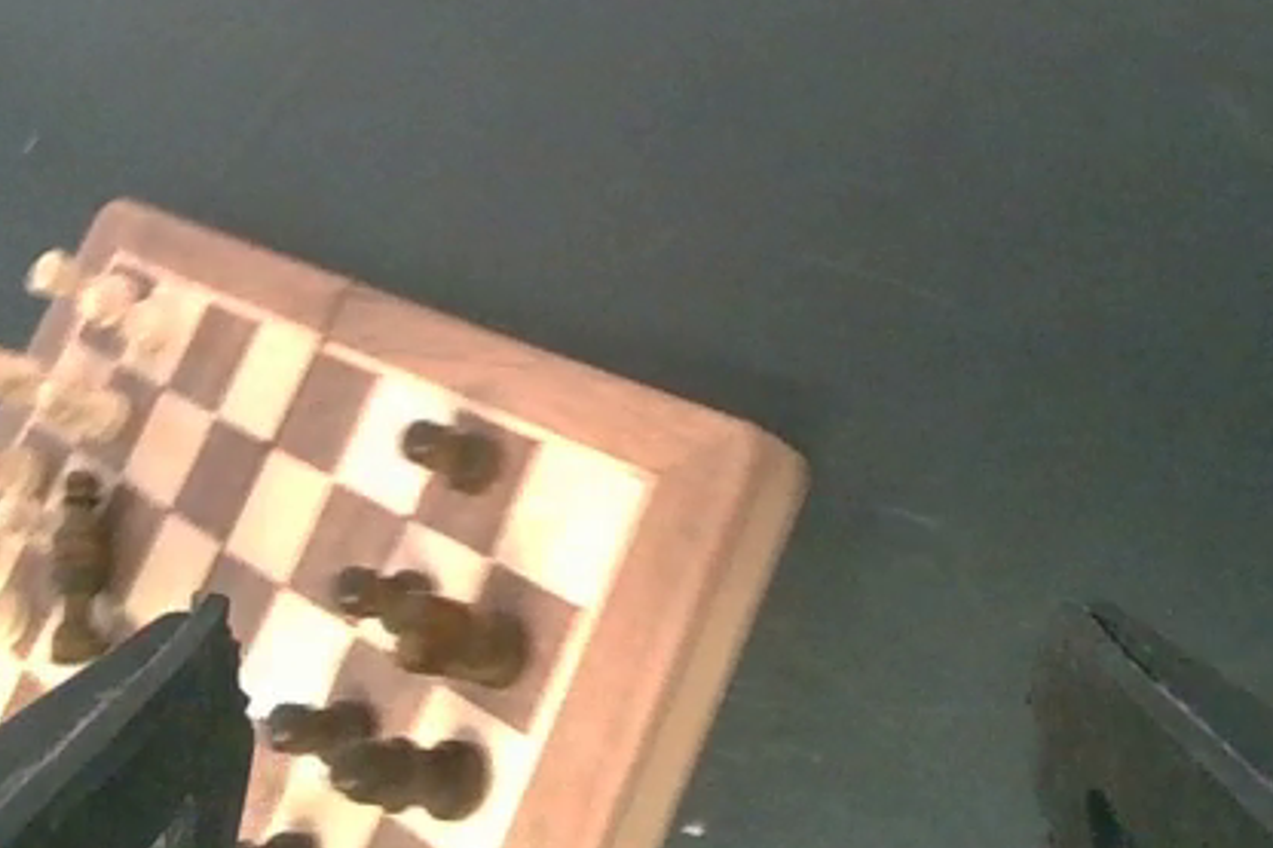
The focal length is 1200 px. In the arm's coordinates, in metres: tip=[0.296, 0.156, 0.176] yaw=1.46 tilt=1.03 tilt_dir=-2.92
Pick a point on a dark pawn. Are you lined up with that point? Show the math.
Dark pawn: at (463, 457)
Where the gripper would land, going straight down: (1074, 799)
Error right in the picture: about -0.121 m
Error up in the picture: about 0.077 m
Picture right, in the arm's axes = (cos(yaw), sin(yaw)) = (cos(1.46), sin(1.46)) = (0.111, 0.994)
Picture up, in the arm's axes = (-sin(yaw), cos(yaw)) = (-0.994, 0.111)
Move = error right * picture right + error up * picture up = -0.121 * (0.111, 0.994) + 0.077 * (-0.994, 0.111) = (-0.090, -0.112) m
Target = tip + move = (0.296, 0.156) + (-0.090, -0.112) = (0.206, 0.044) m
Distance to move = sqrt((-0.090)^2 + (-0.112)^2) = 0.144 m
Lined up (within 0.02 m)? 0.144 >= 0.02, so no
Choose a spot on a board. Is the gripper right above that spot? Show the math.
Board: at (631, 525)
Where the gripper would land, going straight down: (1074, 799)
Error right in the picture: about -0.082 m
Error up in the picture: about 0.058 m
Picture right, in the arm's axes = (cos(yaw), sin(yaw)) = (cos(1.46), sin(1.46)) = (0.111, 0.994)
Picture up, in the arm's axes = (-sin(yaw), cos(yaw)) = (-0.994, 0.111)
Move = error right * picture right + error up * picture up = -0.082 * (0.111, 0.994) + 0.058 * (-0.994, 0.111) = (-0.067, -0.075) m
Target = tip + move = (0.296, 0.156) + (-0.067, -0.075) = (0.229, 0.081) m
Distance to move = sqrt((-0.067)^2 + (-0.075)^2) = 0.101 m
Lined up (within 0.02 m)? 0.101 >= 0.02, so no
